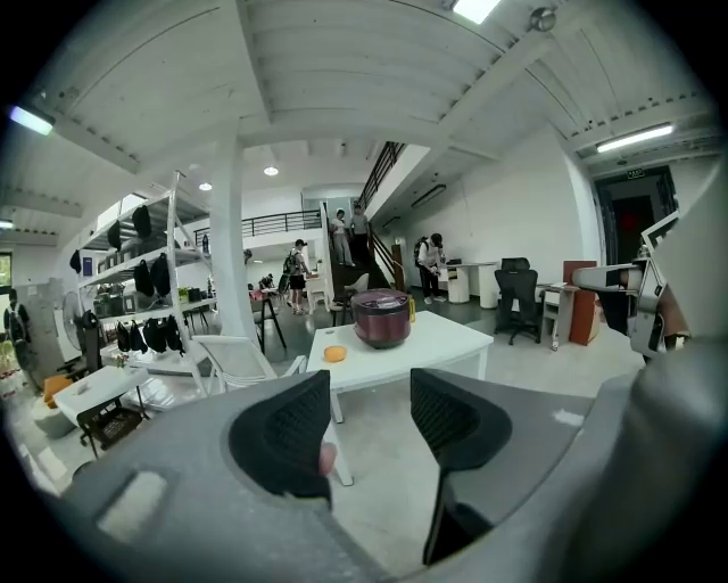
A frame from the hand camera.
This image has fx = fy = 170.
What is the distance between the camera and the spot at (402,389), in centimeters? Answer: about 142.9 centimeters
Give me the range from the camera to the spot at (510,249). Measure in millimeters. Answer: about 2231 millimeters
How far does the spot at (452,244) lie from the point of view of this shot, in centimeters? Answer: about 355.0 centimeters
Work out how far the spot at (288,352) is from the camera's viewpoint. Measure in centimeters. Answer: about 177.6 centimeters
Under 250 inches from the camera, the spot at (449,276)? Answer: yes
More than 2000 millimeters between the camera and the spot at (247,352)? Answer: no
